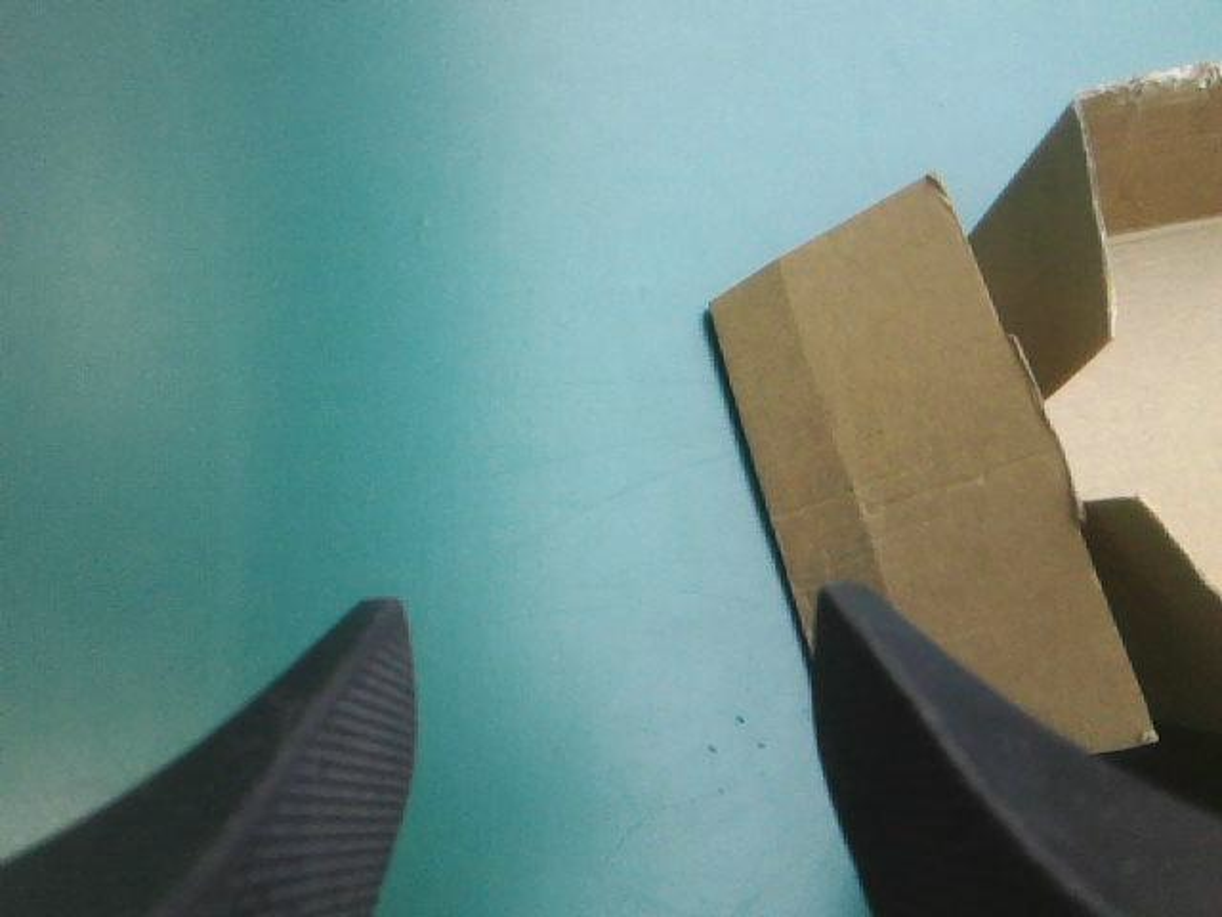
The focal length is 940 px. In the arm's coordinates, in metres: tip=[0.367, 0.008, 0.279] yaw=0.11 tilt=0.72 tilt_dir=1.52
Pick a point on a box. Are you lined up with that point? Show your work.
Box: pixel (982, 419)
Going straight down, the gripper lands at: (525, 717)
Error right in the picture: about 0.130 m
Error up in the picture: about 0.079 m
Picture right, in the arm's axes = (cos(yaw), sin(yaw)) = (cos(0.11), sin(0.11)) = (0.994, 0.110)
Picture up, in the arm's axes = (-sin(yaw), cos(yaw)) = (-0.110, 0.994)
Move = error right * picture right + error up * picture up = 0.130 * (0.994, 0.110) + 0.079 * (-0.110, 0.994) = (0.121, 0.093) m
Target = tip + move = (0.367, 0.008) + (0.121, 0.093) = (0.488, 0.101) m
Length of the move = sqrt(0.121^2 + 0.093^2) = 0.153 m
Lined up (within 0.02 m)? 0.153 >= 0.02, so no
